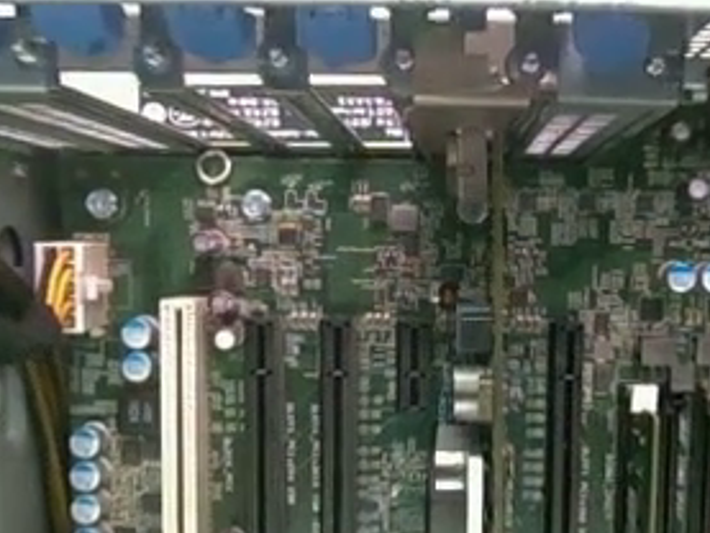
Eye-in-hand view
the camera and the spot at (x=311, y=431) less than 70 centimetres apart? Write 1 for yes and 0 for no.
1
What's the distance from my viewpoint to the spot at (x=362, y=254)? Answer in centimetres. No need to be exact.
28 centimetres
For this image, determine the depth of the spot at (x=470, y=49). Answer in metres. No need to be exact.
0.16 metres
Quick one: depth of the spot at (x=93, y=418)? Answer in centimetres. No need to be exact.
28 centimetres
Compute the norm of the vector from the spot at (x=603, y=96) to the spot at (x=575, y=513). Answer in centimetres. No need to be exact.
14 centimetres
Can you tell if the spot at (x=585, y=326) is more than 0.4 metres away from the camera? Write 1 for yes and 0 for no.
0
